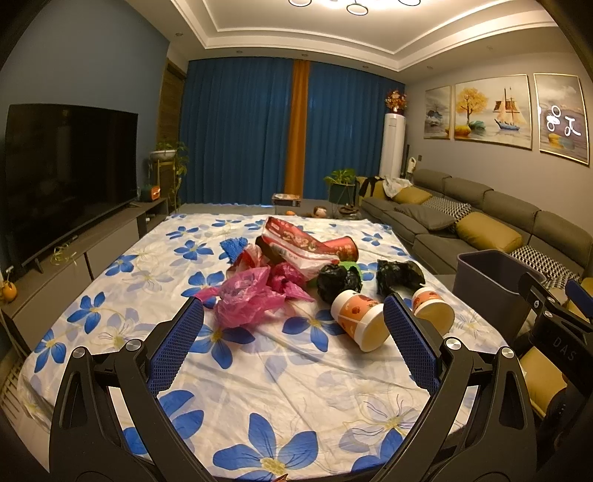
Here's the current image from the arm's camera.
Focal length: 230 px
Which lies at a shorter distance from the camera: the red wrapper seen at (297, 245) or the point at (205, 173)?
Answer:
the red wrapper seen at (297, 245)
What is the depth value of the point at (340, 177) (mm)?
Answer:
1647 millimetres
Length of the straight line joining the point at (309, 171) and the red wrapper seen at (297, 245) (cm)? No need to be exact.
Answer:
316 centimetres
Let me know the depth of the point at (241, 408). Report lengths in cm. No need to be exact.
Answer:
18 centimetres
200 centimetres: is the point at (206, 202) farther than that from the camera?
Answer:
yes
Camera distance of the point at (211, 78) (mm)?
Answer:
2740 millimetres
